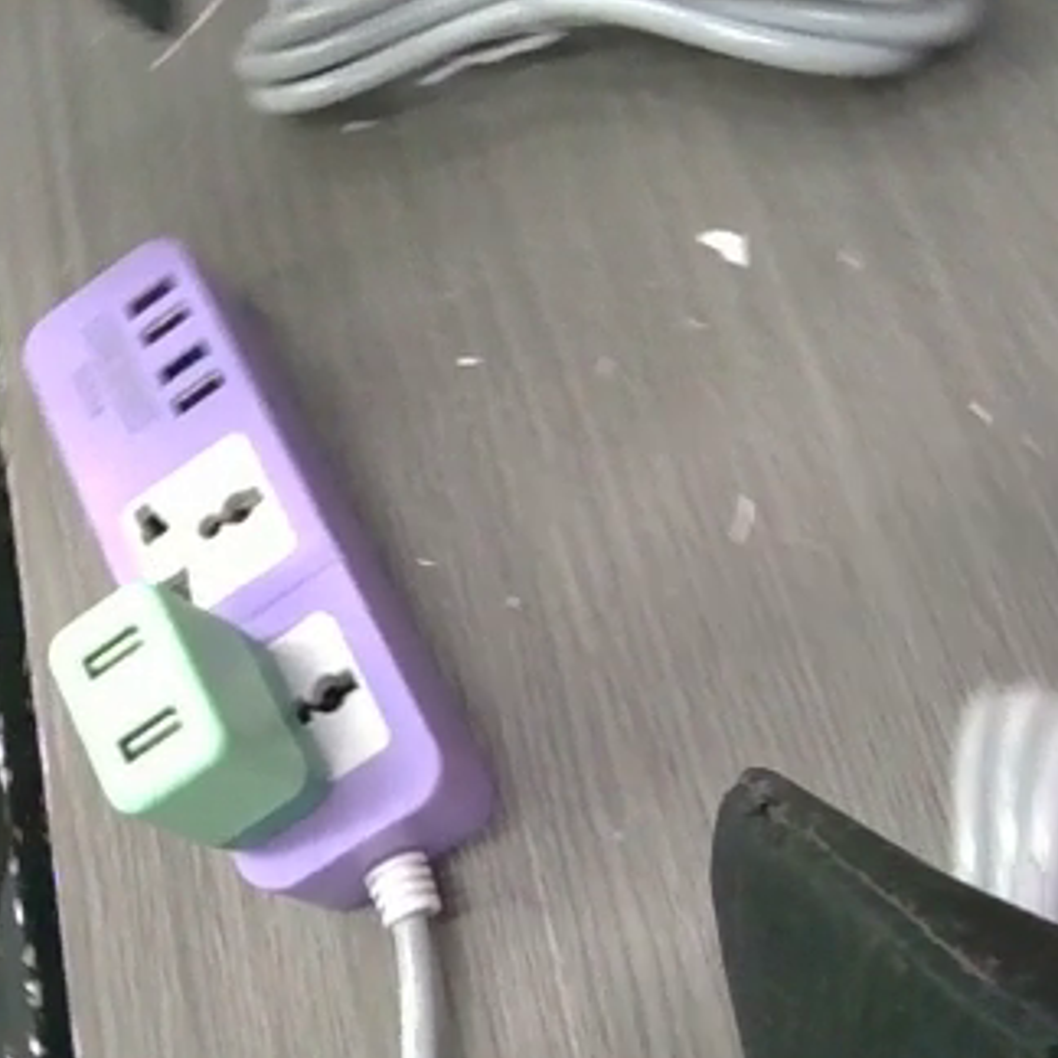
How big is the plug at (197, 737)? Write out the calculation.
Real size: about 5.3 cm
Edges: (129, 584), (245, 843)
Size in the image = sqrt((245 - 129)^2 + (843 - 584)^2) = 284 px
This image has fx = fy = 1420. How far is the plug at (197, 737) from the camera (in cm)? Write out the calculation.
Distance from the camera = focal length * real size / size in the image = 1420 * 5.3 / 284 = 26.5 cm
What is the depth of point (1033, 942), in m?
0.095
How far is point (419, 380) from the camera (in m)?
0.334
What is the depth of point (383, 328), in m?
0.342
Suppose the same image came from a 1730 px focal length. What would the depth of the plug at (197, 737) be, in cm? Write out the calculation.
Distance from the camera = focal length * real size / size in the image = 1730 * 5.3 / 284 = 32.3 cm
